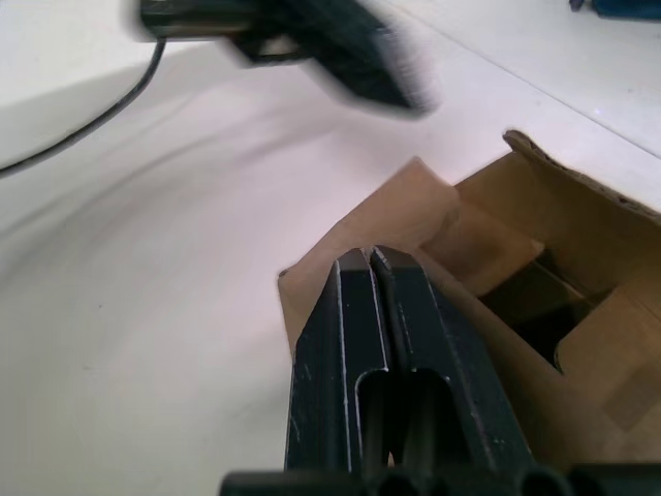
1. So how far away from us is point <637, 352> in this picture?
The distance between the lens and point <637, 352> is 106 mm.
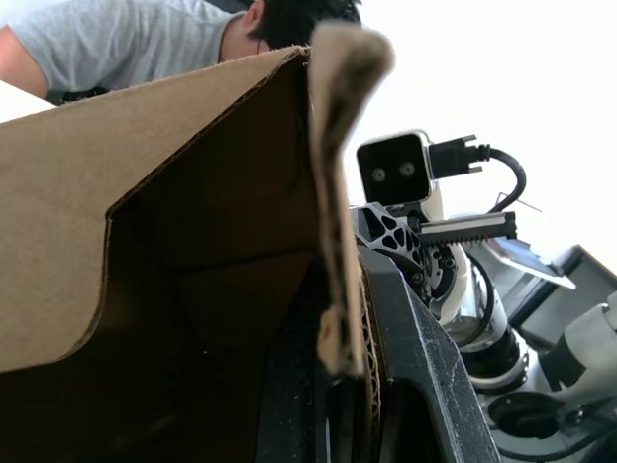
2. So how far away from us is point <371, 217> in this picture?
The distance between the lens and point <371, 217> is 171 mm.
